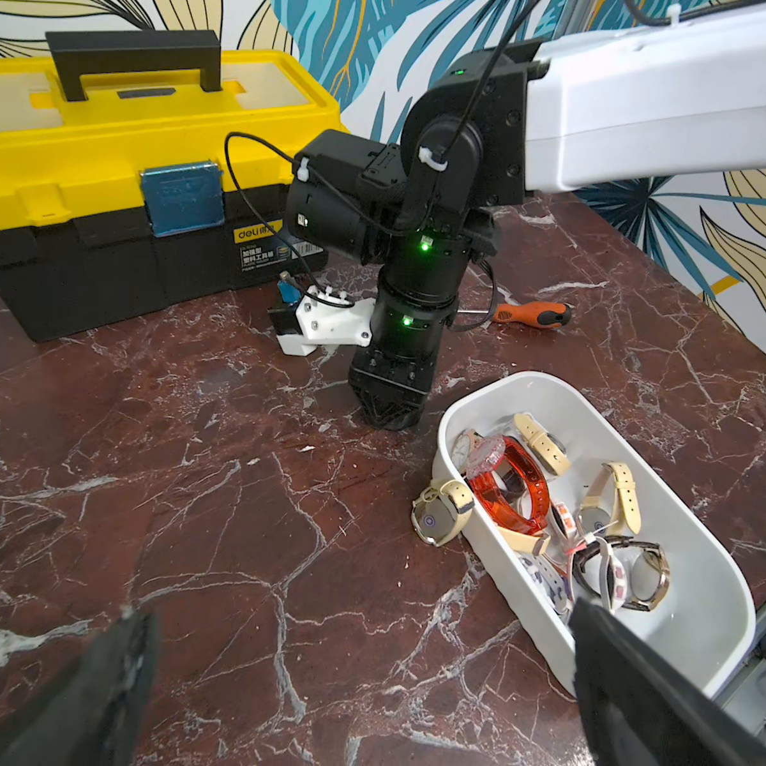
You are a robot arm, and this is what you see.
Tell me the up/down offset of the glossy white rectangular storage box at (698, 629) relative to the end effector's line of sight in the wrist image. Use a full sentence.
The TCP, moving up or down in the tool frame to center on the glossy white rectangular storage box at (698, 629), needs to go 23.2 centimetres down.

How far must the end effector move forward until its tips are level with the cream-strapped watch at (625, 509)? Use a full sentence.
The forward offset of the cream-strapped watch at (625, 509) from the gripper's fingertips along the approach axis is 21.1 centimetres.

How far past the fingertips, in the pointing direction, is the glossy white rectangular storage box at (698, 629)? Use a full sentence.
The along-axis distance from the fingertips to the glossy white rectangular storage box at (698, 629) works out to 15.9 centimetres.

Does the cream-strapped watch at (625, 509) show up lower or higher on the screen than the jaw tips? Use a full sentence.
The cream-strapped watch at (625, 509) is higher in the photo.

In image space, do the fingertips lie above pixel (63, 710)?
Yes.

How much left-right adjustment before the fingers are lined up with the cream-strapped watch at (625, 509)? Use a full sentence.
The horizontal offset in the image from the tool tip to the cream-strapped watch at (625, 509) is 22.0 centimetres to the right.

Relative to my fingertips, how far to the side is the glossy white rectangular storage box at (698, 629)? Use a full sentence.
The lateral move that lines the hand up with the glossy white rectangular storage box at (698, 629) is 26.9 centimetres to the right.

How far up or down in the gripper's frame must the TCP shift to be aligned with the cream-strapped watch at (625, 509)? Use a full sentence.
The gripper's vertical error to the cream-strapped watch at (625, 509), expressed in its own frame, is 16.2 centimetres down.

